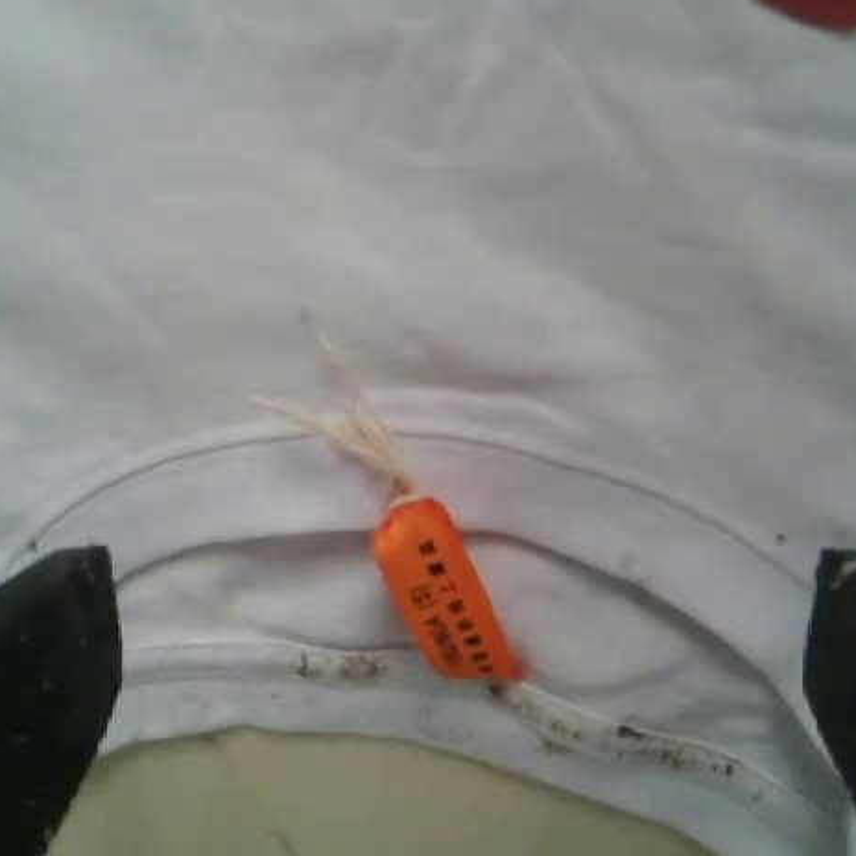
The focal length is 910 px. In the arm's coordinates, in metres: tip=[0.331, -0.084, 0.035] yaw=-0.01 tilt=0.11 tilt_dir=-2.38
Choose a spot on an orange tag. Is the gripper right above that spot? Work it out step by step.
Orange tag: at (449, 589)
Spot straight below the gripper: (489, 442)
Gap right in the picture ~ -0.006 m
Gap up in the picture ~ -0.021 m
Picture right, in the arm's axes = (cos(yaw), sin(yaw)) = (cos(-0.01), sin(-0.01)) = (1.000, -0.010)
Picture up, in the arm's axes = (-sin(yaw), cos(yaw)) = (0.010, 1.000)
Move = gap right * picture right + gap up * picture up = -0.006 * (1.000, -0.010) + (-0.021) * (0.010, 1.000) = (-0.006, -0.021) m
Goal = tip + move = (0.331, -0.084) + (-0.006, -0.021) = (0.325, -0.105) m
Distance to move = sqrt((-0.006)**2 + (-0.021)**2) = 0.022 m
Lined up (within 0.02 m)? 0.022 >= 0.02, so no
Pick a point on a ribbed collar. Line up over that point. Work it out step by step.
Ribbed collar: at (242, 491)
Spot straight below the gripper: (489, 442)
Gap right in the picture ~ -0.046 m
Gap up in the picture ~ -0.012 m
Picture right, in the arm's axes = (cos(yaw), sin(yaw)) = (cos(-0.01), sin(-0.01)) = (1.000, -0.010)
Picture up, in the arm's axes = (-sin(yaw), cos(yaw)) = (0.010, 1.000)
Move = gap right * picture right + gap up * picture up = -0.046 * (1.000, -0.010) + (-0.012) * (0.010, 1.000) = (-0.046, -0.012) m
Goal = tip + move = (0.331, -0.084) + (-0.046, -0.012) = (0.285, -0.096) m
Distance to move = sqrt((-0.046)**2 + (-0.012)**2) = 0.048 m
Already lined up (within 0.02 m)? 0.048 >= 0.02, so no
